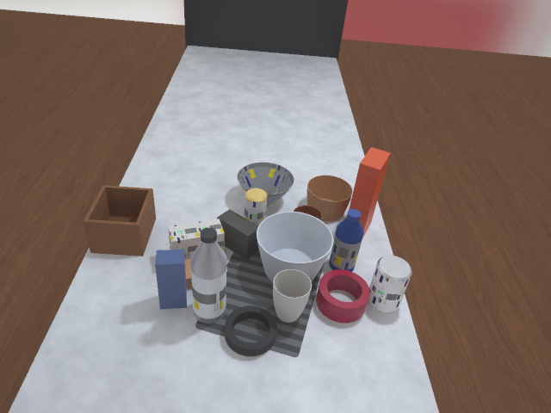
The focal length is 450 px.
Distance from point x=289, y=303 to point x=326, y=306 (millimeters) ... 105
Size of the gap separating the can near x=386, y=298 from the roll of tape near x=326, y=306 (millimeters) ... 7
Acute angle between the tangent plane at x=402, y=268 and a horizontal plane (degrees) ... 0
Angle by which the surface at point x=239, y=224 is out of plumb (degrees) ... 89
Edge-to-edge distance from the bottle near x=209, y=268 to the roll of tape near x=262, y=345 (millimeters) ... 18
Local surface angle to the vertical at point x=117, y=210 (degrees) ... 0
